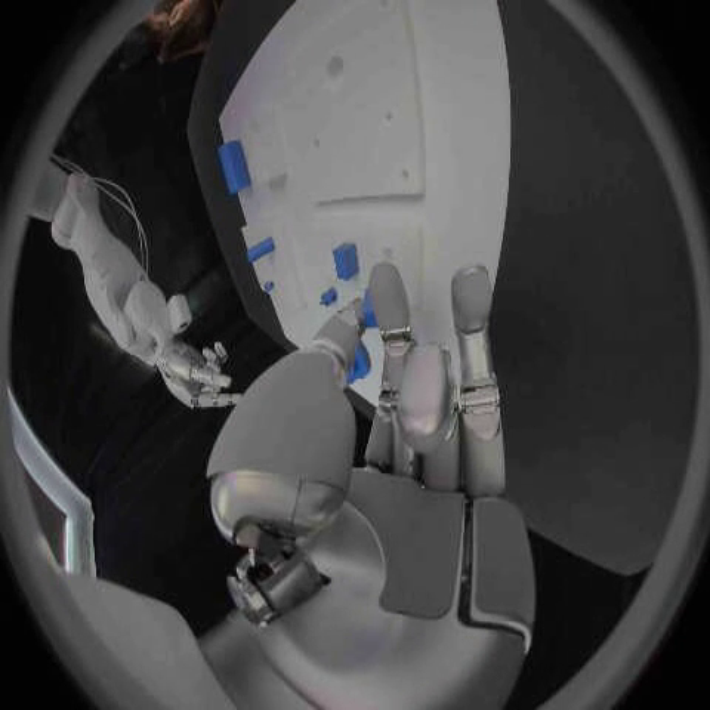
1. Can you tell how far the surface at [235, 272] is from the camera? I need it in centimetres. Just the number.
50.9
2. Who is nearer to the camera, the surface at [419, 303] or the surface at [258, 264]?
surface at [419, 303]
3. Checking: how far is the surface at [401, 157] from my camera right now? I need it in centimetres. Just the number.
9.8
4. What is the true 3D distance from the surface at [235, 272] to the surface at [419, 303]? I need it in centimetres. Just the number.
57.1
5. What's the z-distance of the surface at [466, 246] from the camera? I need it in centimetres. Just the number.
11.0
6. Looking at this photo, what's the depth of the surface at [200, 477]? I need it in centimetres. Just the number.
67.1
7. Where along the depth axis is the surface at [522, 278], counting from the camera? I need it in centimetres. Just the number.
9.7
